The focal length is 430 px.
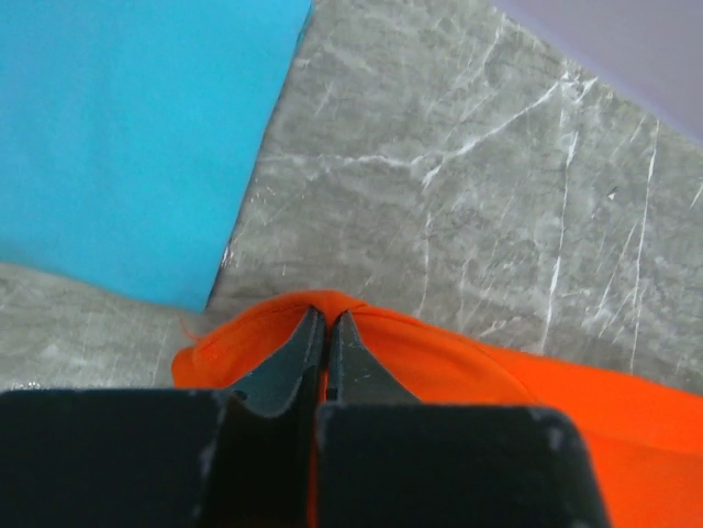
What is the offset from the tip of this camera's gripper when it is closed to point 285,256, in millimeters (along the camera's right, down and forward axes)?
(-37, -24, 137)

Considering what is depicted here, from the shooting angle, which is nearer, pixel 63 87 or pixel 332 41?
pixel 63 87

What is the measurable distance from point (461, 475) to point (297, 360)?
0.227 feet

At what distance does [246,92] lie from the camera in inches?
10.11

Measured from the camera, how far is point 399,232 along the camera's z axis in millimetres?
314

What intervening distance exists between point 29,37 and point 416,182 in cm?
24.3

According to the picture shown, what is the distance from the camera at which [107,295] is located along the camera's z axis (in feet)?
0.822

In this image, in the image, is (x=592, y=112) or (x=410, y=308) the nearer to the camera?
(x=410, y=308)

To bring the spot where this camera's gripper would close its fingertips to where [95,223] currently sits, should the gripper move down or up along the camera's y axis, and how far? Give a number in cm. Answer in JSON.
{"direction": "up", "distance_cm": 4.1}

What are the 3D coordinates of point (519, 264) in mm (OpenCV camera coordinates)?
(139, -2, 352)

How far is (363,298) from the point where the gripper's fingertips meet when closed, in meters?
0.157

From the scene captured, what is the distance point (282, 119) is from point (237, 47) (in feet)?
0.164

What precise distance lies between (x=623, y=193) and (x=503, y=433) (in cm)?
44.0

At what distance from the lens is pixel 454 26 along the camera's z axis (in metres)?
0.330

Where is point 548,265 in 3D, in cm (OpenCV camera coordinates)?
(16.8, -0.1, 36.2)

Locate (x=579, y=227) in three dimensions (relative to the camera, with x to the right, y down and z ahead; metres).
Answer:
(0.201, -0.035, 0.374)

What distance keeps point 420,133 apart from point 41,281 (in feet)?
0.863

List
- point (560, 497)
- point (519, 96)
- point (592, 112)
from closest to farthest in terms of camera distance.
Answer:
point (560, 497) → point (519, 96) → point (592, 112)

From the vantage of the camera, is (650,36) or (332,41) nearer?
(332,41)

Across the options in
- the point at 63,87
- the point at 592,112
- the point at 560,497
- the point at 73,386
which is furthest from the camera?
the point at 592,112

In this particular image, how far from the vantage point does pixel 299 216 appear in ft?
0.949

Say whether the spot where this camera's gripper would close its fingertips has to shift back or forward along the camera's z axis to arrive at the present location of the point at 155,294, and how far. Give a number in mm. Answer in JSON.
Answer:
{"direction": "forward", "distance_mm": 95}

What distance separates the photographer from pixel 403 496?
2.9cm

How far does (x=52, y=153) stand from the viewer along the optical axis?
222 mm

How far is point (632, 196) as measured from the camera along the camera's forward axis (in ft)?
1.298

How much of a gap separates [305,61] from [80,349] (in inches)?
9.04

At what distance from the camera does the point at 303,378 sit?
0.086 meters
